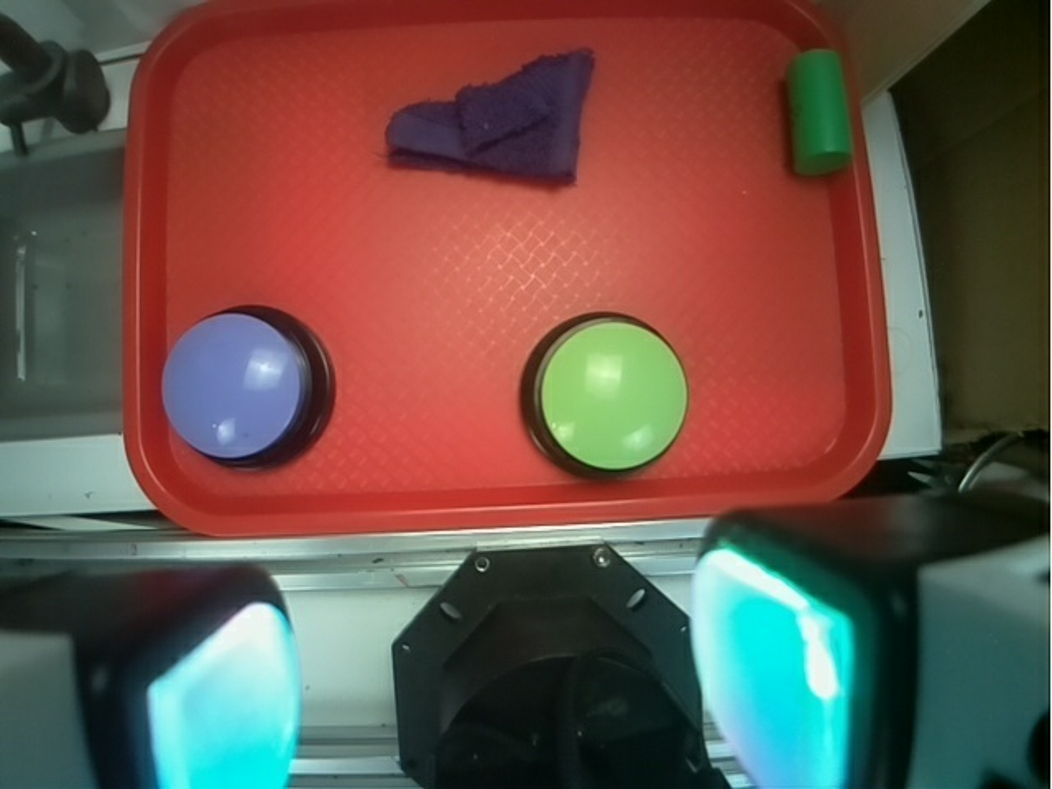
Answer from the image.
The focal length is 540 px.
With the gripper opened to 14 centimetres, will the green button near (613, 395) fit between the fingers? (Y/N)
Y

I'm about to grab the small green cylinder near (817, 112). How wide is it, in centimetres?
3.1

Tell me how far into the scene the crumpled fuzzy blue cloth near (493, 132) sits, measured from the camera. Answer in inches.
11.1

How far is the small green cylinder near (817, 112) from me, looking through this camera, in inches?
11.1

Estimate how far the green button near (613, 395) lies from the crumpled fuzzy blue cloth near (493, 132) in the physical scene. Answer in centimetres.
15.2

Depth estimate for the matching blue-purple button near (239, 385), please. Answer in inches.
10.3

